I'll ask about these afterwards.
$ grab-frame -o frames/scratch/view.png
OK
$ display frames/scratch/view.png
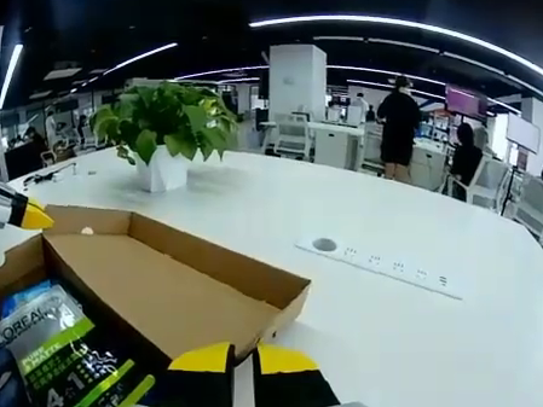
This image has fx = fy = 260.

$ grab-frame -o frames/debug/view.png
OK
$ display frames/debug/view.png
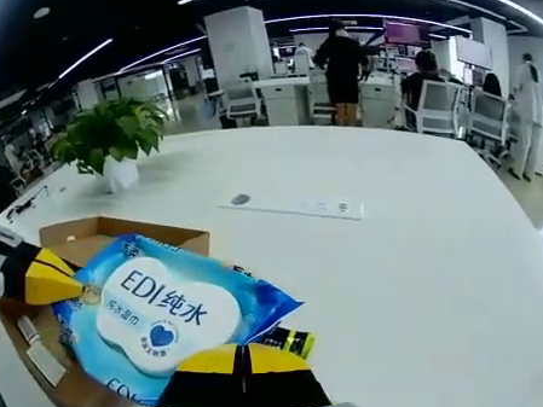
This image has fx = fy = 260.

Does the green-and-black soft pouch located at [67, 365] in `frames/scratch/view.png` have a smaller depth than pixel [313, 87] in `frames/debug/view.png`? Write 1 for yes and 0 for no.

1

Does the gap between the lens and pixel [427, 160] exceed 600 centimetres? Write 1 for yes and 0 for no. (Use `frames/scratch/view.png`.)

0

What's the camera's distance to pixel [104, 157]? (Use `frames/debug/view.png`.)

~61 centimetres

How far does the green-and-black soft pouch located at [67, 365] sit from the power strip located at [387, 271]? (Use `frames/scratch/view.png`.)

~40 centimetres

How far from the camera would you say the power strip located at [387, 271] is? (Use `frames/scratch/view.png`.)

~35 centimetres

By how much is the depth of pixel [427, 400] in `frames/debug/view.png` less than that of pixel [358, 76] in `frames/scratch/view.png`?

548 centimetres

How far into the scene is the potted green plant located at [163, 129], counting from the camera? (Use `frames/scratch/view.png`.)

~53 centimetres

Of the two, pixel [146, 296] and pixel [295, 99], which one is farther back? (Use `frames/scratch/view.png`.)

pixel [295, 99]

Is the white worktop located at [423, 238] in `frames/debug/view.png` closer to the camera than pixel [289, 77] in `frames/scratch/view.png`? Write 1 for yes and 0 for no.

1

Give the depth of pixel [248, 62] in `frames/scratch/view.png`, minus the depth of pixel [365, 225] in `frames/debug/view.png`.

498 centimetres

